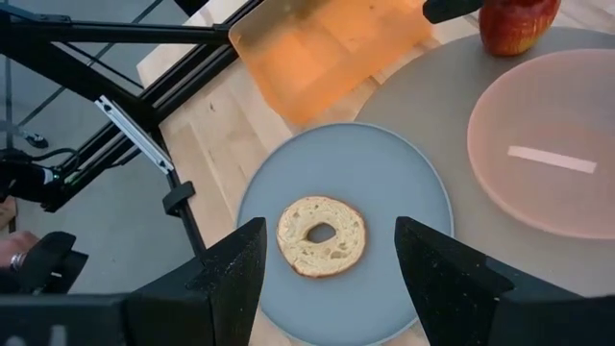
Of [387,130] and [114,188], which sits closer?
[387,130]

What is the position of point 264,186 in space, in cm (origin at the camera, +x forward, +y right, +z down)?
(43.3, -5.8, 1.5)

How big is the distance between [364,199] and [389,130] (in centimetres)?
9.6

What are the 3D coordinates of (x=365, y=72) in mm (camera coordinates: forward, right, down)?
(422, 80, -140)

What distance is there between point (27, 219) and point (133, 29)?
230.8 centimetres

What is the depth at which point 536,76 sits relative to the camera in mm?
309

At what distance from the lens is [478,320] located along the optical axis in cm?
6.4

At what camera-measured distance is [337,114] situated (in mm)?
432

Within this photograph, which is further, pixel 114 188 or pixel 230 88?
pixel 114 188

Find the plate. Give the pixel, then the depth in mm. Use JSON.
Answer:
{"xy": [404, 183], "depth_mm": 362}

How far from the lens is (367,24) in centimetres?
46.3

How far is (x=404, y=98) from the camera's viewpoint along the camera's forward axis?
40.2cm

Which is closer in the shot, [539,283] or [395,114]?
[539,283]

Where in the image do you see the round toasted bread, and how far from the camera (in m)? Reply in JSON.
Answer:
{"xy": [322, 235], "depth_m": 0.375}

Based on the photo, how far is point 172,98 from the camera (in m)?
0.554

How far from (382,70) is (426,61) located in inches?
2.21

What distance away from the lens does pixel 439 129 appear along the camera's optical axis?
0.371 meters

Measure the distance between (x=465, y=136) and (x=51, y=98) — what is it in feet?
10.388

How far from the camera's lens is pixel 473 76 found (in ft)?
1.236
